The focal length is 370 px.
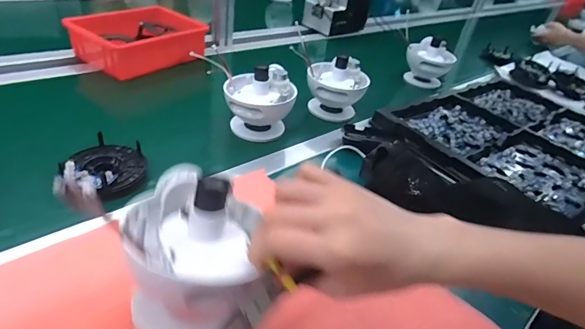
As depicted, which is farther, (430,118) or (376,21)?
(376,21)

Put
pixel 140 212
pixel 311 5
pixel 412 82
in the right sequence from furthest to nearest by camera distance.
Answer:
pixel 311 5, pixel 412 82, pixel 140 212

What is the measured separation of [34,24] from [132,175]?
968 millimetres

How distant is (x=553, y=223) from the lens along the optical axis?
0.457 metres

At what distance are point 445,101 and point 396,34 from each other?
0.235 m

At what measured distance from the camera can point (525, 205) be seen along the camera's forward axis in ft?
1.544

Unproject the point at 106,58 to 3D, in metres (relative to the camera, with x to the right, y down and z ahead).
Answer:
(-0.350, -0.199, 0.695)

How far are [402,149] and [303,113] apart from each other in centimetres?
21.1

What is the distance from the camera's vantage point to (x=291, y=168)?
2.155 ft

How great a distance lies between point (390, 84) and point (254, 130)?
0.531 metres

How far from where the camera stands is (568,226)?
1.485 ft

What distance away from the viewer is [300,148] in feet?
2.449

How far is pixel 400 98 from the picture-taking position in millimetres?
1016

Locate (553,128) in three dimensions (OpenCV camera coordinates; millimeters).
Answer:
(577, -78, 815)

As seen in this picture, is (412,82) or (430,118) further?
(412,82)

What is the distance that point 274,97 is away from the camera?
0.611 metres

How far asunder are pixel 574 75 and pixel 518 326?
106.5 cm

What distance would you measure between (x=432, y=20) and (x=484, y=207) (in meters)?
1.604

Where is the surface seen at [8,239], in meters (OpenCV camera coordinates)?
(-0.365, 0.096, 0.474)

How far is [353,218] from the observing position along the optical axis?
232mm

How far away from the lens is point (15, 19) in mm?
1078

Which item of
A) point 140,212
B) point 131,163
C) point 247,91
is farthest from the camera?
point 247,91

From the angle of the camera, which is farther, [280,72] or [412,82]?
[412,82]
